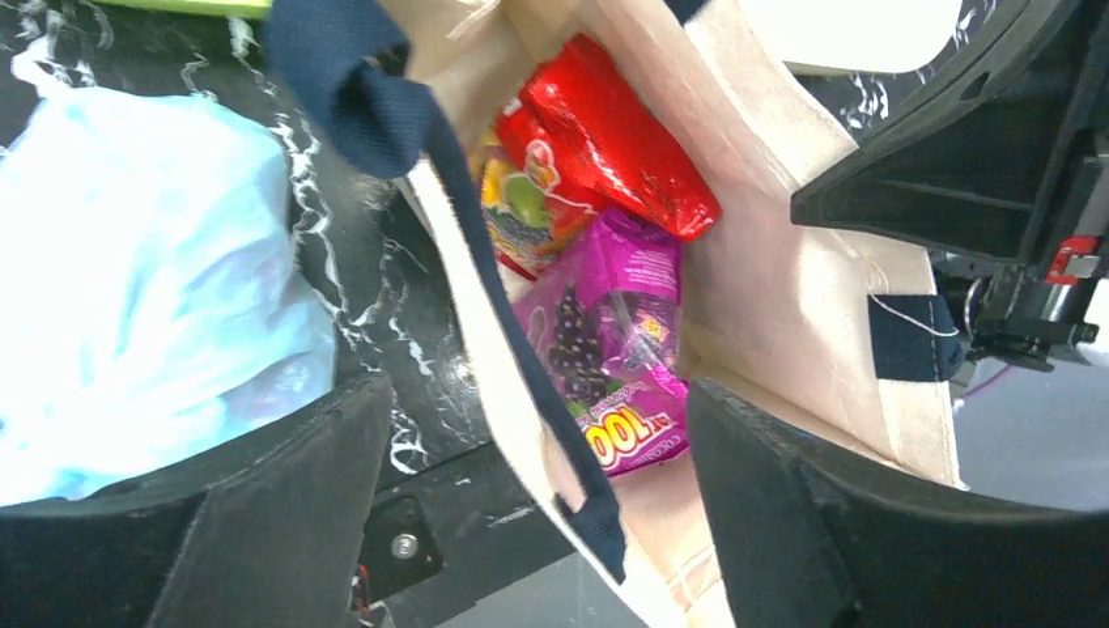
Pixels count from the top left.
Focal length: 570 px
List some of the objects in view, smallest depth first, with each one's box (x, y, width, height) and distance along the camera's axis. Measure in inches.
light blue plastic bag: [0, 88, 335, 417], 9.1 in
beige canvas tote bag: [282, 0, 678, 628], 11.7 in
red snack bag: [494, 34, 227, 207], 11.8 in
purple snack pouch: [514, 209, 174, 267], 13.3 in

